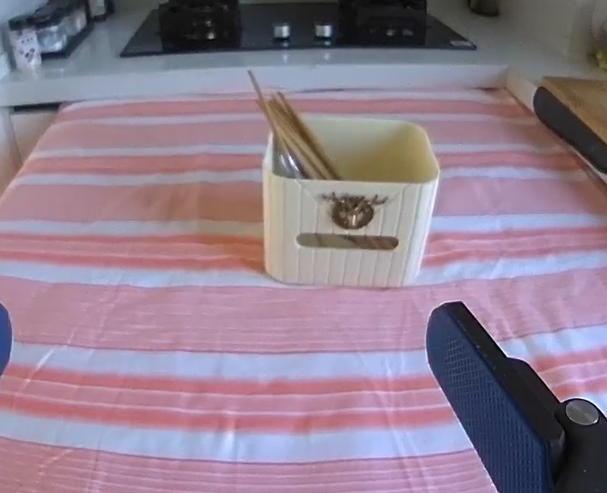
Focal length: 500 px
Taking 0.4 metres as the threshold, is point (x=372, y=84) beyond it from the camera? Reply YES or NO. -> YES
